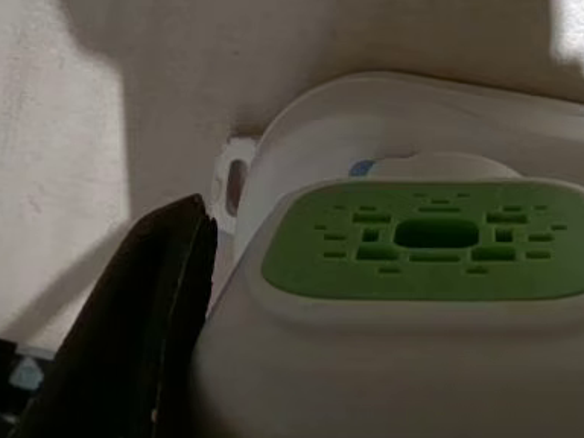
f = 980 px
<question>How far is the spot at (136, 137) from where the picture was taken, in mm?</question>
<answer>around 206 mm</answer>
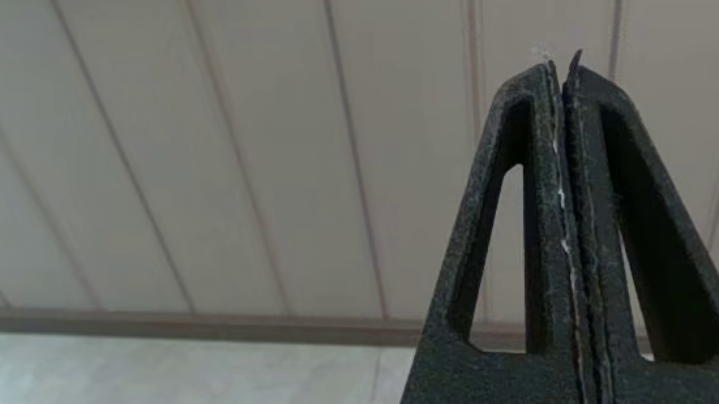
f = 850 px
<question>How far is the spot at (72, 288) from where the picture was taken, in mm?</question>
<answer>around 1055 mm</answer>
